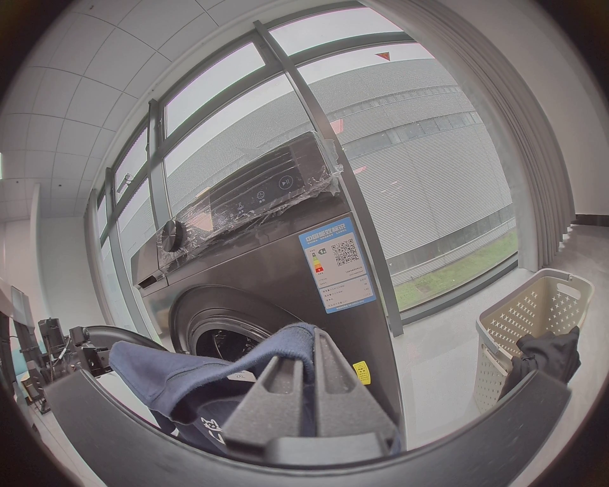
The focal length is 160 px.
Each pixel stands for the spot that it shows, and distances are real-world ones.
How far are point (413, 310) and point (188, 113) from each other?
2439 millimetres

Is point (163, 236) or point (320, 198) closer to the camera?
point (320, 198)

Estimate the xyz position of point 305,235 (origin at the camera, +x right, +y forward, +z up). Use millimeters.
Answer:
(0, 202, 10)

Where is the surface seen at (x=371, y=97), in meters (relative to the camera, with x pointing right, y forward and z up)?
(0.425, 0.788, 0.931)

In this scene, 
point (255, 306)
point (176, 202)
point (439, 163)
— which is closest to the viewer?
point (255, 306)

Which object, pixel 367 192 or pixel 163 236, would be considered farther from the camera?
pixel 367 192

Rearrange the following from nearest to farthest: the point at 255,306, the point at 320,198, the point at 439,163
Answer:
the point at 320,198 → the point at 255,306 → the point at 439,163

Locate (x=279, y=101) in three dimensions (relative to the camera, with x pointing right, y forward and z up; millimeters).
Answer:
(-189, 968, 1040)

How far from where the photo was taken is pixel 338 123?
845 mm

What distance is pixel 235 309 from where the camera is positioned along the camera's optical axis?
255mm

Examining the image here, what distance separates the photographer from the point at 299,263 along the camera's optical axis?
0.208 meters

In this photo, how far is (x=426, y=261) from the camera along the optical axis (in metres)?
0.849

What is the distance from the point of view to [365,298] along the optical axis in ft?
0.636

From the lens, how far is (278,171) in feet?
0.656

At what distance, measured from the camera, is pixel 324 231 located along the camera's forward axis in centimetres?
19.7

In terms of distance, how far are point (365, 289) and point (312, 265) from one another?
0.073 m

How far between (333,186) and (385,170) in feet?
2.765

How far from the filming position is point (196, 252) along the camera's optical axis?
241 millimetres

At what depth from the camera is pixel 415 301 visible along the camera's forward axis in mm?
884

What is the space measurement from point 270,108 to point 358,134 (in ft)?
2.262

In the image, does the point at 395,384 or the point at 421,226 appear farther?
the point at 421,226

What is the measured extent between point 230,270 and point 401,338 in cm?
97.7

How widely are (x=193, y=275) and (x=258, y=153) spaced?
1031 mm
